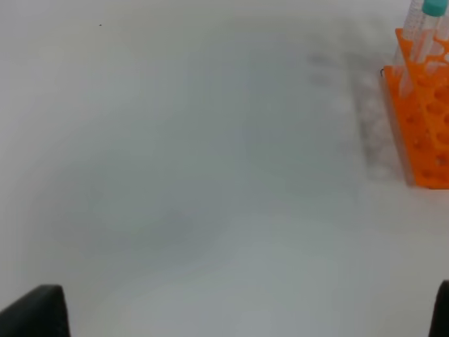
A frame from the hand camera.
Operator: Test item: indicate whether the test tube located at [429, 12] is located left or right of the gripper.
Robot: The answer is right.
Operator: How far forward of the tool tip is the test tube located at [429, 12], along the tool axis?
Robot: 39.0 cm.
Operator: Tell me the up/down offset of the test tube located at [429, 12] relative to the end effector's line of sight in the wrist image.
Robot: You need 5.3 cm up.
